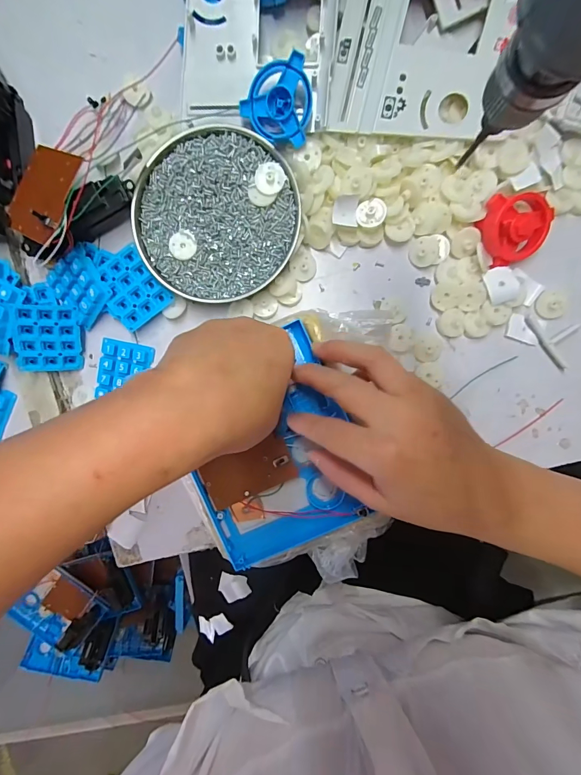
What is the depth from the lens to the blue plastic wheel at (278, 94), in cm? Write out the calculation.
Edges: (295, 50), (295, 148)
True size parallel to the image plane ≈ 7.5 cm
Size in the image = 148 − 50 = 98 px
Focal length ≈ 370 px
Depth = focal length × true size ÷ size in the image = 370 × 7.5 ÷ 98 = 28.3 cm
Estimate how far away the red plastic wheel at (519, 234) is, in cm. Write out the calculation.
Edges: (475, 225), (551, 225)
True size parallel to the image plane ≈ 5.9 cm
Size in the image = 551 − 475 = 76 px
Depth = focal length × true size ÷ size in the image = 370 × 5.9 ÷ 76 = 28.7 cm
